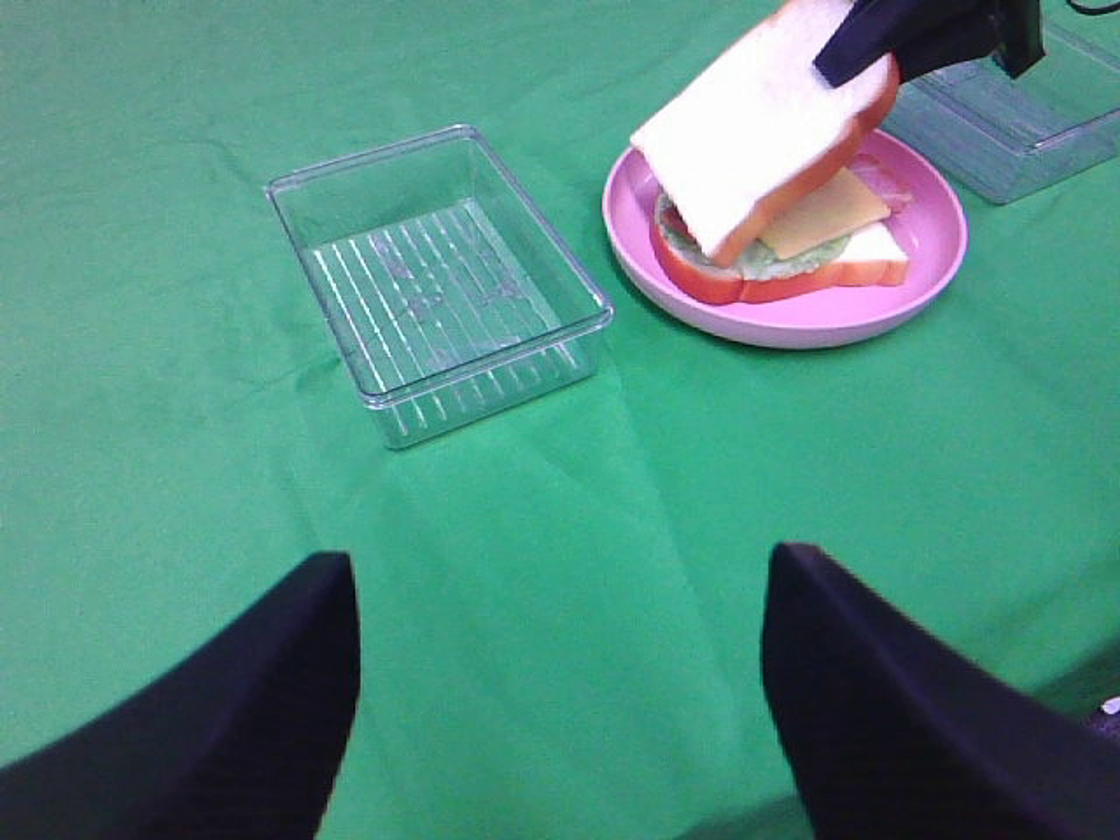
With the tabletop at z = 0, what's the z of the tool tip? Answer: 0.244 meters
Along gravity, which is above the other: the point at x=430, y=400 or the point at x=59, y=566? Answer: the point at x=430, y=400
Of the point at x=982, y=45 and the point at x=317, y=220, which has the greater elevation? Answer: the point at x=982, y=45
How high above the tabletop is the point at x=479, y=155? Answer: 0.041 meters
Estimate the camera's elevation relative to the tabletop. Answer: 0.356 meters
